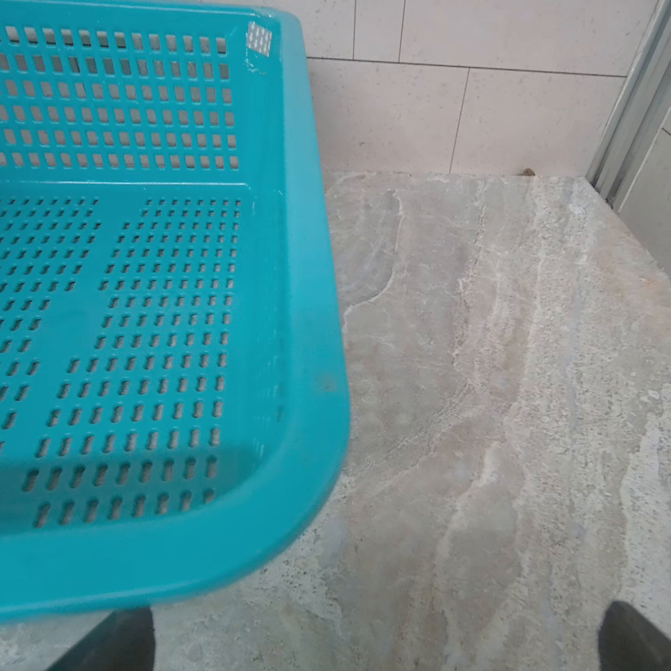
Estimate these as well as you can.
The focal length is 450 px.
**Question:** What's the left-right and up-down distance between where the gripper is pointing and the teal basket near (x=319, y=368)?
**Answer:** left 1.7 cm and up 3.0 cm

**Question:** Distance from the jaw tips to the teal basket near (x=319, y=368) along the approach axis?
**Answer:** 4.4 cm

